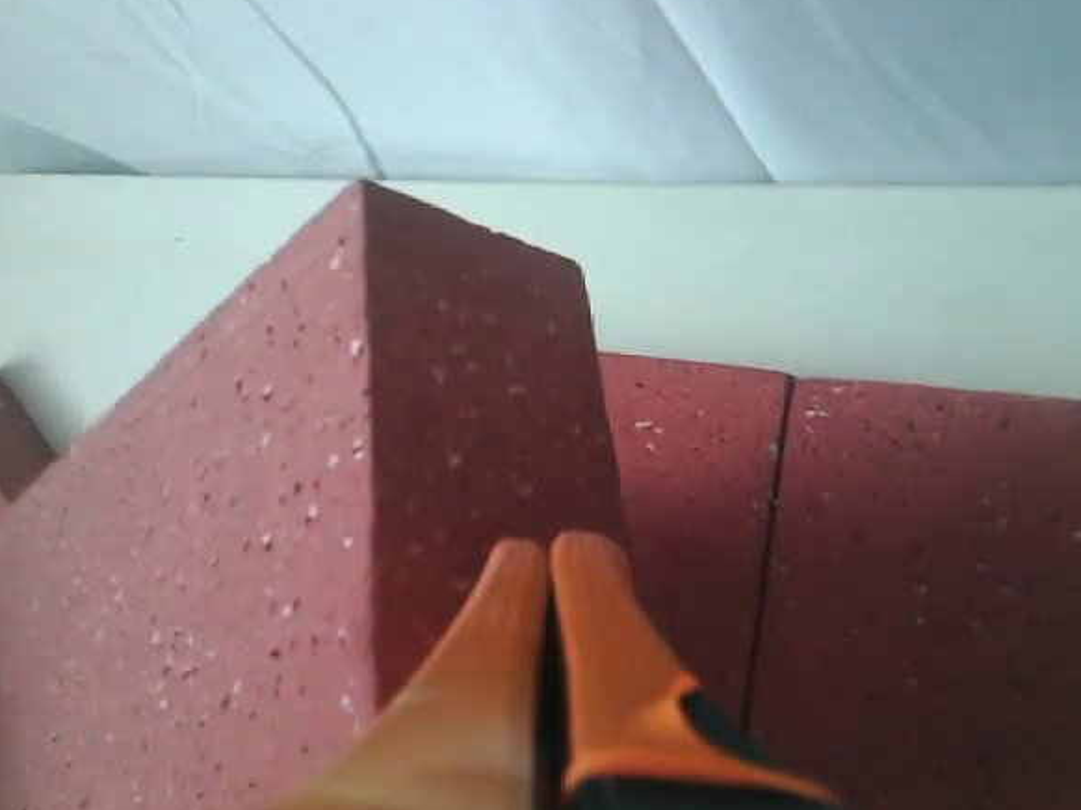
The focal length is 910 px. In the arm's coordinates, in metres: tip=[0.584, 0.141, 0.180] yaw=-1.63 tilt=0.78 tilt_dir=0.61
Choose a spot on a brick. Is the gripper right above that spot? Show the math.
Brick: at (959, 636)
Going straight down, the gripper lands at: (844, 594)
Gap right in the image: about 0.029 m
Gap up in the image: about -0.009 m
Image right, in the arm's axes = (cos(yaw), sin(yaw)) = (cos(-1.63), sin(-1.63)) = (-0.059, -0.998)
Image up, in the arm's axes = (-sin(yaw), cos(yaw)) = (0.998, -0.059)
Move = gap right * image right + gap up * image up = 0.029 * (-0.059, -0.998) + (-0.009) * (0.998, -0.059) = (-0.011, -0.028) m
Target = tip + move = (0.584, 0.141) + (-0.011, -0.028) = (0.573, 0.113) m
Length of the move = sqrt((-0.011)^2 + (-0.028)^2) = 0.030 m
Lined up (within 0.02 m)? 0.030 >= 0.02, so no
